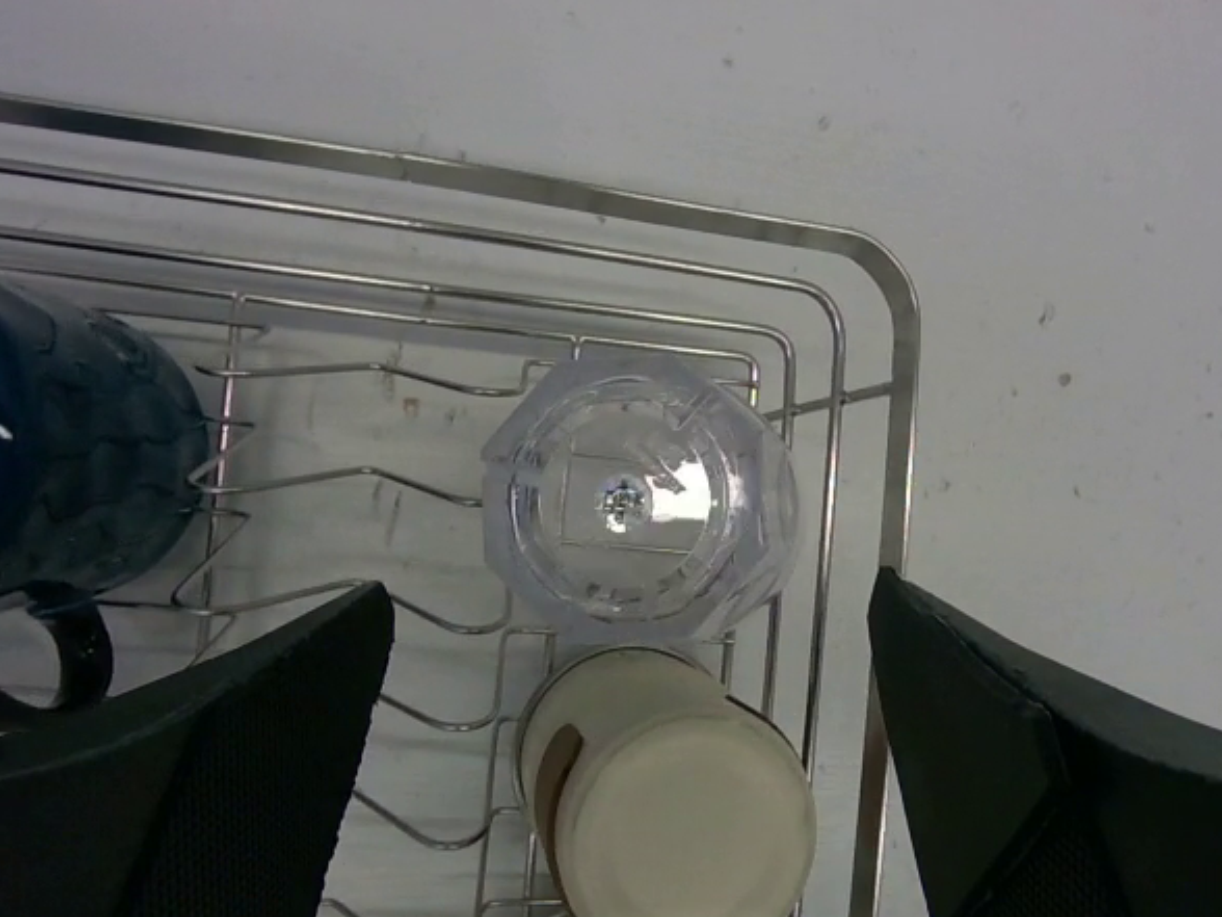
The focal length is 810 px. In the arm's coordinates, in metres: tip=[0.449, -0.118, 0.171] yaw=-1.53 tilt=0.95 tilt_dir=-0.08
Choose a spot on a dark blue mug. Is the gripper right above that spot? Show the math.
Dark blue mug: at (100, 416)
Where the gripper would land: (608, 628)
Error right in the image ≈ -0.121 m
Error up in the image ≈ 0.050 m
Image right, in the arm's axes = (cos(yaw), sin(yaw)) = (cos(-1.53), sin(-1.53)) = (0.041, -0.999)
Image up, in the arm's axes = (-sin(yaw), cos(yaw)) = (0.999, 0.041)
Move = error right * image right + error up * image up = -0.121 * (0.041, -0.999) + 0.050 * (0.999, 0.041) = (0.045, 0.123) m
New position = tip + move = (0.449, -0.118) + (0.045, 0.123) = (0.494, 0.005) m
Length of the move = sqrt(0.045^2 + 0.123^2) = 0.131 m
Lined up (within 0.02 m)? 0.131 >= 0.02, so no
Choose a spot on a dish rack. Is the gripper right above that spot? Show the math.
Dish rack: at (385, 302)
Where the gripper would land: (608, 628)
Error right in the image ≈ -0.069 m
Error up in the image ≈ 0.110 m
Image right, in the arm's axes = (cos(yaw), sin(yaw)) = (cos(-1.53), sin(-1.53)) = (0.041, -0.999)
Image up, in the arm's axes = (-sin(yaw), cos(yaw)) = (0.999, 0.041)
Move = error right * image right + error up * image up = -0.069 * (0.041, -0.999) + 0.110 * (0.999, 0.041) = (0.107, 0.073) m
New position = tip + move = (0.449, -0.118) + (0.107, 0.073) = (0.556, -0.045) m
Length of the move = sqrt(0.107^2 + 0.073^2) = 0.130 m
Lined up (within 0.02 m)? 0.130 >= 0.02, so no
